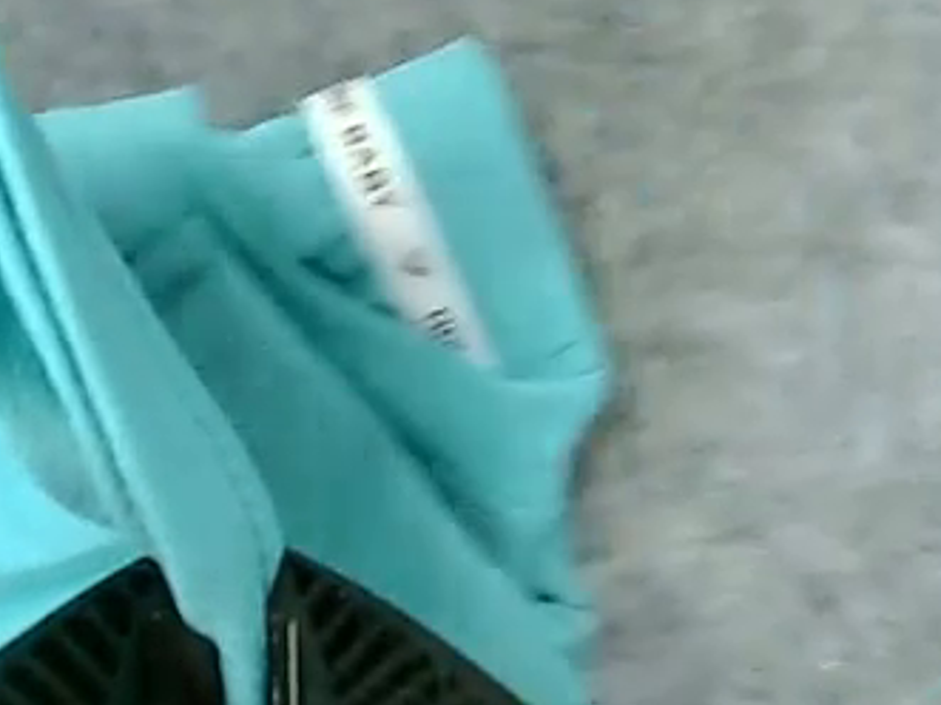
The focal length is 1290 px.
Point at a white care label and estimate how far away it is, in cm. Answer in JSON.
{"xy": [353, 132], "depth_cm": 21.6}
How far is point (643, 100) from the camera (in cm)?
22.4
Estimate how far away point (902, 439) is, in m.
0.233
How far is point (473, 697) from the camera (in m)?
0.102
